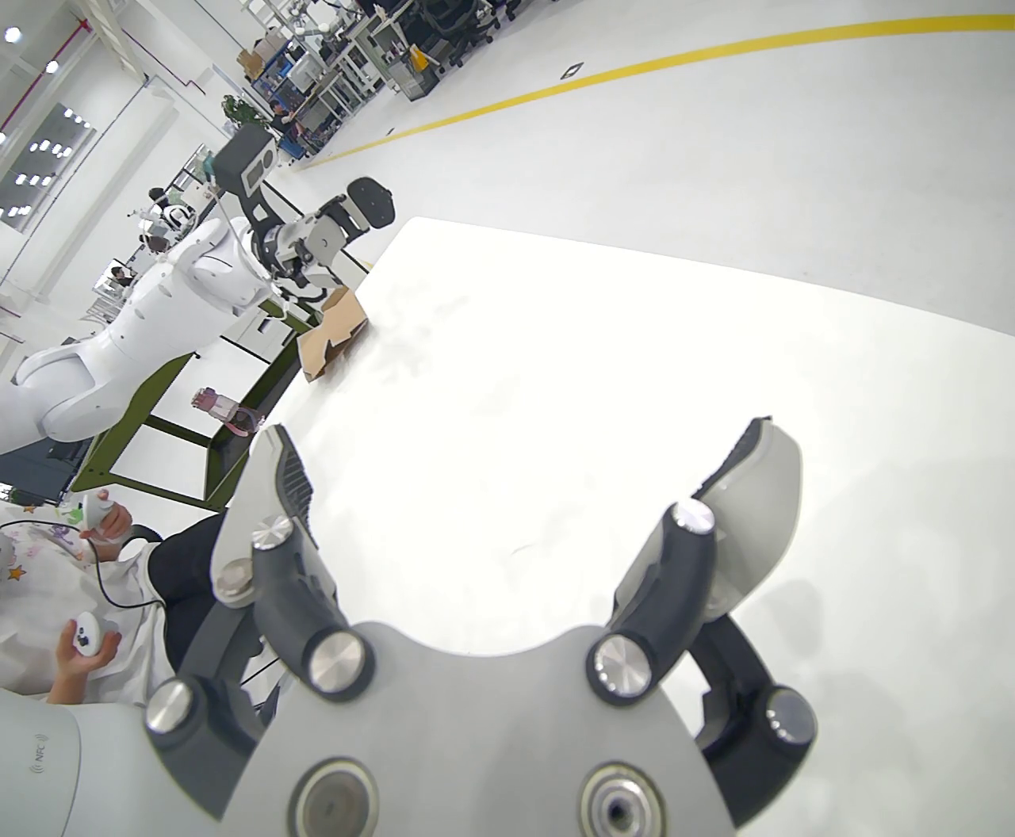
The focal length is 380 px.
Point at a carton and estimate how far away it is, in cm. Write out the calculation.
Pixel: (322, 344)
Endpoints: (302, 369), (355, 298)
Span in pixels = √((355 − 302)² + (369 − 298)²) = 89 px
Actual span ≈ 16.4 cm
Depth = focal length × actual span ÷ span in pixels = 380 × 16.4 ÷ 89 = 70.0 cm
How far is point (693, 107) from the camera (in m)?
1.405
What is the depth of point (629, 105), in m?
1.667
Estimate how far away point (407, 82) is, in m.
3.698
